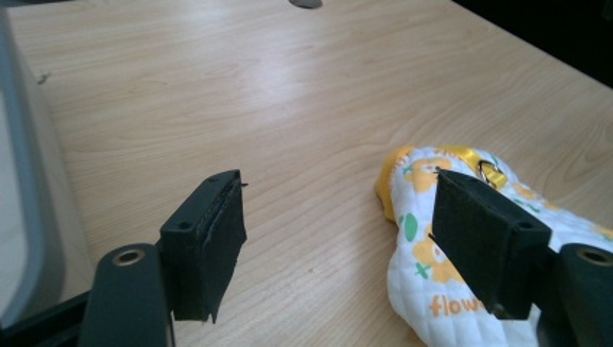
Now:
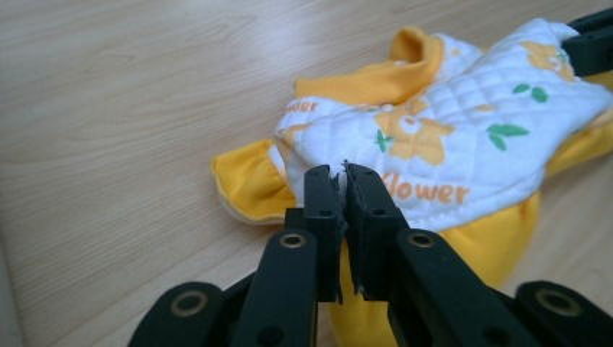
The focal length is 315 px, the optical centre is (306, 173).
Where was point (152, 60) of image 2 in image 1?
[180, 86]
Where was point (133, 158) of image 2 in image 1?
[166, 153]
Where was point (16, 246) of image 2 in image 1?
[83, 206]
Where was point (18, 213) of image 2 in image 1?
[83, 184]
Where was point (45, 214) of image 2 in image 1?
[103, 186]
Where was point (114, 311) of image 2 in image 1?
hidden
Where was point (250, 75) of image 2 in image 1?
[254, 102]
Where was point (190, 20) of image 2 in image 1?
[209, 59]
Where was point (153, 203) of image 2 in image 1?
[181, 184]
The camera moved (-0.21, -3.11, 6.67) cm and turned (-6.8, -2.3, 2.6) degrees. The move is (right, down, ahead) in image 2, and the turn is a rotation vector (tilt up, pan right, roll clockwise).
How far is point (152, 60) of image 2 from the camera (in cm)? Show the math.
Match in image 1: (180, 86)
Lens distortion: small
Corrected for the turn = (180, 86) rotated by (6.8, 2.3, -2.6) degrees = (185, 52)
Parallax in x = 185 − 152 = 33 px
Pixels from centre = 185 − 306 = -121 px
Depth = (focal length × move right − pixels from centre × move ahead) / parallax = (315 × (-0.21) − (-121) × 6.67) / 33 = (-66.15 − (-807.07)) / 33 = 740.92 / 33 = 22.5 cm
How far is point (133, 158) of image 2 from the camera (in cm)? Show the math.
Match in image 1: (166, 153)
Lens distortion: small
Corrected for the turn = (166, 153) rotated by (6.8, 2.3, -2.6) degrees = (178, 122)
Parallax in x = 178 − 133 = 45 px
Pixels from centre = 178 − 306 = -128 px
Depth = (focal length × move right − pixels from centre × move ahead) / parallax = (315 × (-0.21) − (-128) × 6.67) / 45 = (-66.15 − (-853.76)) / 45 = 787.61 / 45 = 17.5 cm
